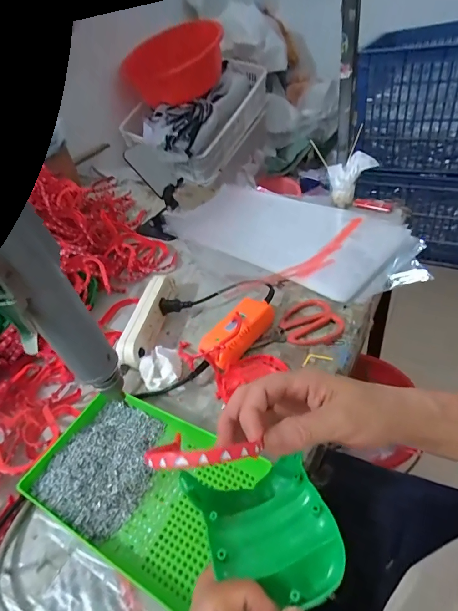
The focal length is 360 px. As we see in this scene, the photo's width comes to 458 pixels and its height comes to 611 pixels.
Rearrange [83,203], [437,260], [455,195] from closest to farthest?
1. [83,203]
2. [455,195]
3. [437,260]

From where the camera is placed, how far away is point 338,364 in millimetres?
481

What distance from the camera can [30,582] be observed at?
0.351 m

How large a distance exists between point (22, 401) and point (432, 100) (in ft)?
5.243

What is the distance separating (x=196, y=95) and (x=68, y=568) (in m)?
1.558

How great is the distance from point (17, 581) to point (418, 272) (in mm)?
662

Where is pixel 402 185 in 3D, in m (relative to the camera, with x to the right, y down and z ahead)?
(0.723, -0.499, 1.490)

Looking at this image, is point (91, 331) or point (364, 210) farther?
point (364, 210)

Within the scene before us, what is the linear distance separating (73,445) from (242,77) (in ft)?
5.779

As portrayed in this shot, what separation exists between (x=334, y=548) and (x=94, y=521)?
0.856 ft

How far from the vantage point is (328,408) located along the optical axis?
0.248 m

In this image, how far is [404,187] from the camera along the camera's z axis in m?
1.495

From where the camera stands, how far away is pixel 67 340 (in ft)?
0.786

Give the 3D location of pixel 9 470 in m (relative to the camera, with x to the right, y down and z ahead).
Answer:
(-0.247, 0.185, 0.403)

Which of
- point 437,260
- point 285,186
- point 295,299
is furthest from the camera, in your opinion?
point 285,186

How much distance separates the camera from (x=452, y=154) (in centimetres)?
132.8

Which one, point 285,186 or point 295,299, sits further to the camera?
point 285,186

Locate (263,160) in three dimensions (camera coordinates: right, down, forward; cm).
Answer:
(18.4, -77.4, 191.9)

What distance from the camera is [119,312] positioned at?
642 millimetres

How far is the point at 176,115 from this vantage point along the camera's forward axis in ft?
4.372

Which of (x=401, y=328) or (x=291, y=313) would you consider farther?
(x=401, y=328)

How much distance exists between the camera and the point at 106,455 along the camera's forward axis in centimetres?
41.5

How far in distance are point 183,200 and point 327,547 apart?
0.934 meters
